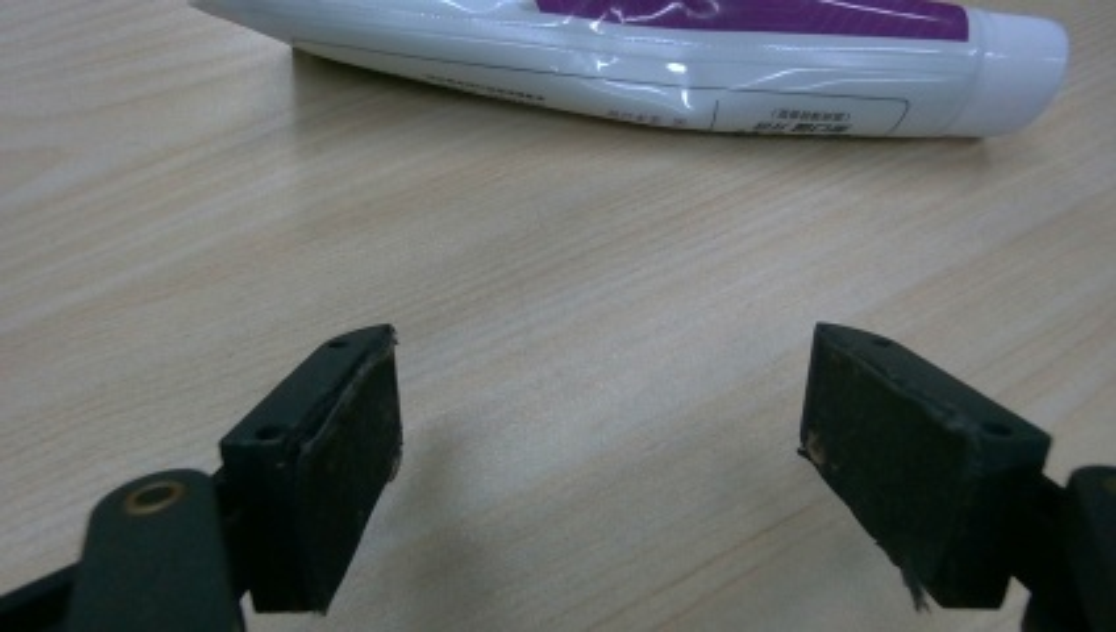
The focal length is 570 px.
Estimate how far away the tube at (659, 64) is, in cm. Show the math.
Real size ~ 18.3 cm
Endpoints: (329, 59), (1063, 71)
Size in pixels = sqrt((1063 - 329)**2 + (71 - 59)**2) = 734 px
Depth = focal length * real size / size in pixels = 570 * 18.3 / 734 = 14.2 cm
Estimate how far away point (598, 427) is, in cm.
11.9
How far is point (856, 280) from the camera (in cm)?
13.4
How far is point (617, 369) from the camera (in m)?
0.124
